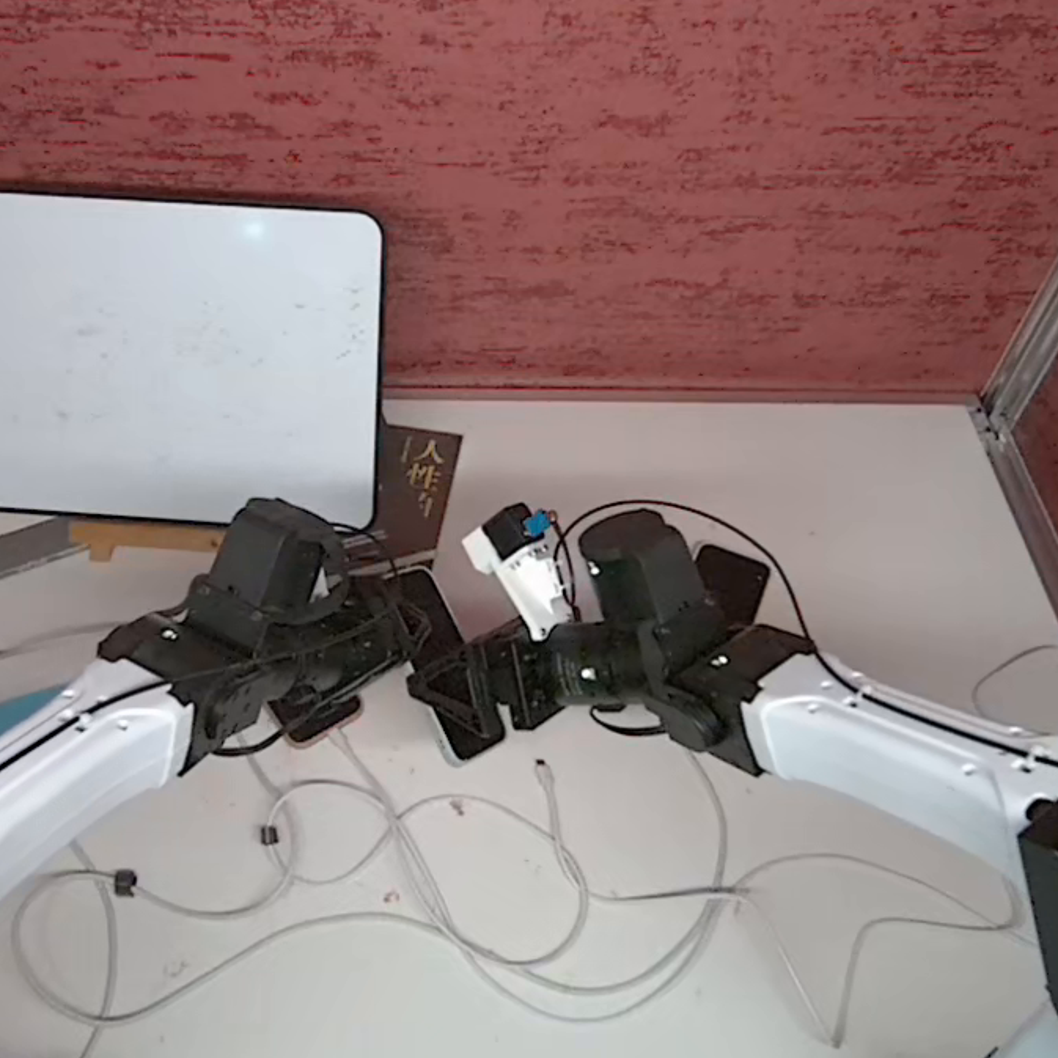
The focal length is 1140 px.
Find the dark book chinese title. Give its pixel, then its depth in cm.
(418, 462), 116.0 cm
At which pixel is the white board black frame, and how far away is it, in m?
(77, 354), 1.007 m
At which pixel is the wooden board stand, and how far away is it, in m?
(102, 540), 1.091 m
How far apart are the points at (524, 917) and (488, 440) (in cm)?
51.0
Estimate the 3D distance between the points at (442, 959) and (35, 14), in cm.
82.3
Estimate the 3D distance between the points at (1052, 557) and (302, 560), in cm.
87.1
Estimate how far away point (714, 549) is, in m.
1.107
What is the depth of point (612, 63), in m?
0.972
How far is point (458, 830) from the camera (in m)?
0.924
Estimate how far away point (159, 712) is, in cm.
58.1
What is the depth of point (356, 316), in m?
0.972
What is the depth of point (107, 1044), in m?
0.822
